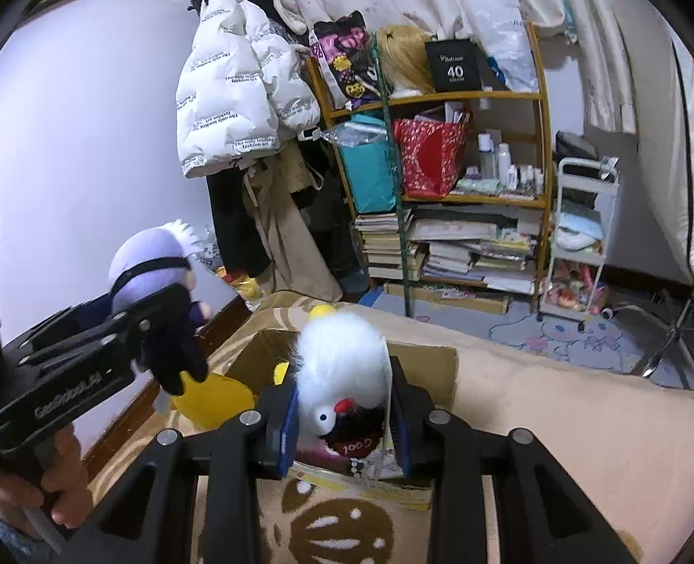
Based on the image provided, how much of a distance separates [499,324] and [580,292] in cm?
35.1

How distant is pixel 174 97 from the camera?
851 mm

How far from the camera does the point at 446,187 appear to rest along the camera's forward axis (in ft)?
2.662

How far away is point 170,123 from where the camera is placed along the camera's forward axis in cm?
88.0

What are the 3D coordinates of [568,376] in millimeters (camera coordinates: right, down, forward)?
(313, 129, 290)

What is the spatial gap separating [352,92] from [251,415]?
0.922m

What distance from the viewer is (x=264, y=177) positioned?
91.2 centimetres

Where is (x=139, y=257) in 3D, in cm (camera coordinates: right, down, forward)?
(-11.6, -1.5, 12.6)

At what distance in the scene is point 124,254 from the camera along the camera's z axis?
12.6cm

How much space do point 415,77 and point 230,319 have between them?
1287 millimetres

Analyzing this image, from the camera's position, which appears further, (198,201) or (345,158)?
(198,201)

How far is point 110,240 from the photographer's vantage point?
0.799 m

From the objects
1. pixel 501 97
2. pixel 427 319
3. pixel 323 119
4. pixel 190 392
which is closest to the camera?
pixel 190 392

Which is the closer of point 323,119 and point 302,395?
point 302,395

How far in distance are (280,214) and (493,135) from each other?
0.804 metres

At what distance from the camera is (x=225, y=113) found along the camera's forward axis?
60.6 cm

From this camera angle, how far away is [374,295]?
1.210m

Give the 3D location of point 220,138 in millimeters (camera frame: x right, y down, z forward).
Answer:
(-328, -379, 616)

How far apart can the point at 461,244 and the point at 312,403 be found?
0.940m

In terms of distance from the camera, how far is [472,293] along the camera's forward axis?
988 mm

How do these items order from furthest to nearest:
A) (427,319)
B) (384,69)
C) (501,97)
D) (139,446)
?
(427,319)
(384,69)
(501,97)
(139,446)

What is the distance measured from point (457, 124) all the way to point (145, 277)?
0.845 meters

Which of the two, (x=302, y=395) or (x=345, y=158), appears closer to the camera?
(x=302, y=395)
